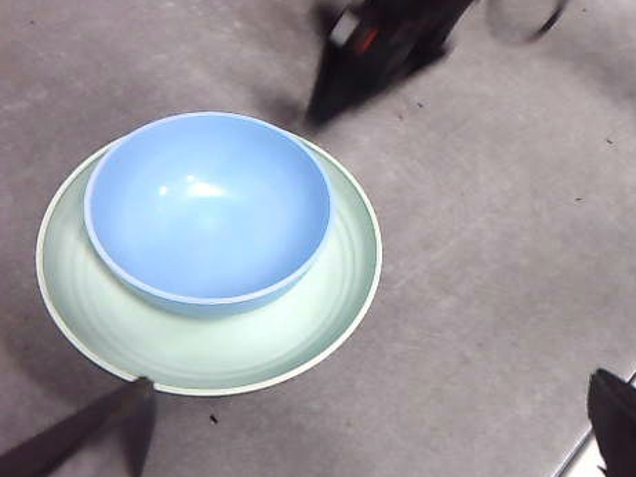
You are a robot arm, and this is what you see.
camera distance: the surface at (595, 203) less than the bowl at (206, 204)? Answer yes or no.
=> no
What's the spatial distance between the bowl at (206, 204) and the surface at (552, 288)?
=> 24.1 cm
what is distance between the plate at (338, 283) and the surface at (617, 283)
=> 20.9 cm
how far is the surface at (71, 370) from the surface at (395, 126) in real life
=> 28.8 cm
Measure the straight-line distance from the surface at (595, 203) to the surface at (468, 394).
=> 20.3 cm
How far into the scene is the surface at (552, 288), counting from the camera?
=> 42.4 cm
